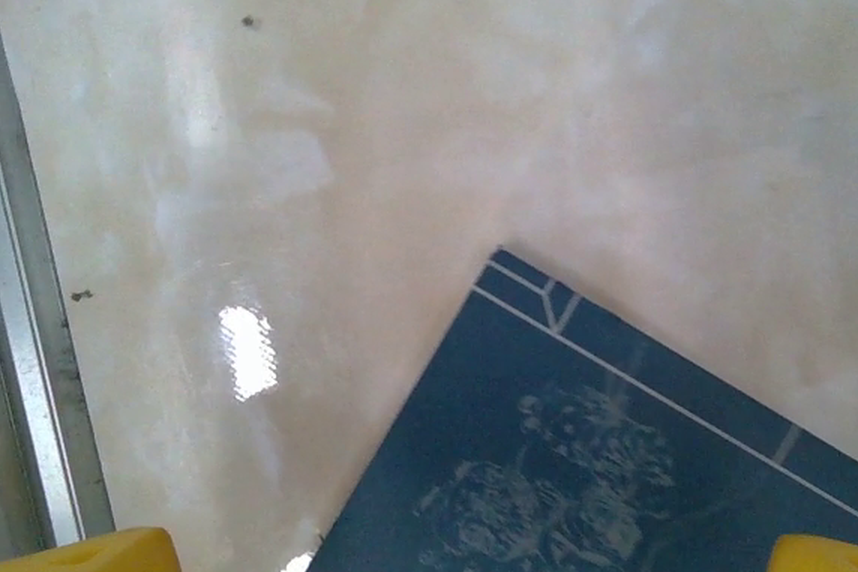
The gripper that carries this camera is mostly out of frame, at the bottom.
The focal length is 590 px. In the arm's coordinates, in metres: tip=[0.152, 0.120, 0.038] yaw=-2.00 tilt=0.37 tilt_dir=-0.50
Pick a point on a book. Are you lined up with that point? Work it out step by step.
Book: pixel (597, 553)
Where the gripper would land: (468, 514)
Gap right in the image ≈ 0.026 m
Gap up in the image ≈ -0.008 m
Image right, in the arm's axes = (cos(yaw), sin(yaw)) = (cos(-2.00), sin(-2.00)) = (-0.416, -0.909)
Image up, in the arm's axes = (-sin(yaw), cos(yaw)) = (0.909, -0.416)
Move = gap right × image right + gap up × image up = 0.026 × (-0.416, -0.909) + (-0.008) × (0.909, -0.416) = (-0.018, -0.020) m
Goal = tip + move = (0.152, 0.120) + (-0.018, -0.020) = (0.134, 0.100) m
Length of the move = √((-0.018)² + (-0.020)²) = 0.027 m
Lined up (within 0.02 m)? 0.027 ≥ 0.02, so no
